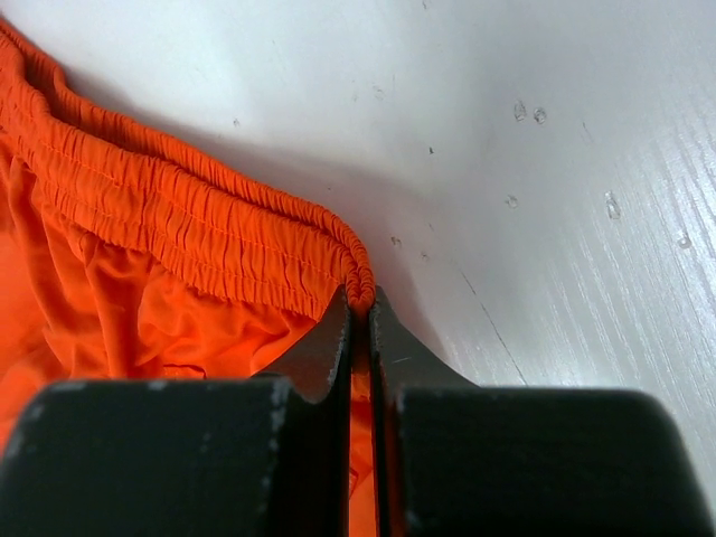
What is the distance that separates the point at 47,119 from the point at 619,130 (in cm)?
26.6

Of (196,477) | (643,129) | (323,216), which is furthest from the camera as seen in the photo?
(323,216)

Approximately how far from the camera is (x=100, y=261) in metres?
0.245

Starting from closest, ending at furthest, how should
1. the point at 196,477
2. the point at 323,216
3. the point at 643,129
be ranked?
1. the point at 196,477
2. the point at 643,129
3. the point at 323,216

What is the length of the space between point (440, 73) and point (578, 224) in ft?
0.217

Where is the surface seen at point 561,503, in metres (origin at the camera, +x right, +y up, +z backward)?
(0.016, -0.019, -0.036)

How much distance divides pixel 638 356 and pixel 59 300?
1.018 ft

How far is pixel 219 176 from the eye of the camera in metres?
0.192

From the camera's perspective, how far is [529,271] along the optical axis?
0.464 ft

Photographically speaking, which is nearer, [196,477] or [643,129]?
[196,477]

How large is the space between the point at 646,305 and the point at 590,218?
0.030m

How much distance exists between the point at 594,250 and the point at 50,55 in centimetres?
29.5

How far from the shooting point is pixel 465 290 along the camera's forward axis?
0.153 m

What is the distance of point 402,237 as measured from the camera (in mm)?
161

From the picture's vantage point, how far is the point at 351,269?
15.6 centimetres

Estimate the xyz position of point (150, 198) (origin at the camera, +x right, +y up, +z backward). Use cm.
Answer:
(-10.7, 3.7, -22.0)

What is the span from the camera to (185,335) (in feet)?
0.684

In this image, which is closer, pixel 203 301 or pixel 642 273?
pixel 642 273

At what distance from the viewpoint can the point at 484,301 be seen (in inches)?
5.92

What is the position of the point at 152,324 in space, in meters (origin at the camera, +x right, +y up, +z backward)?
(-0.105, -0.026, -0.217)

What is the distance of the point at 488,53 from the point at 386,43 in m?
0.036

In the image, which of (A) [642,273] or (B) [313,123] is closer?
(A) [642,273]

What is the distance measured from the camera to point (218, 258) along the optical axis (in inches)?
7.90
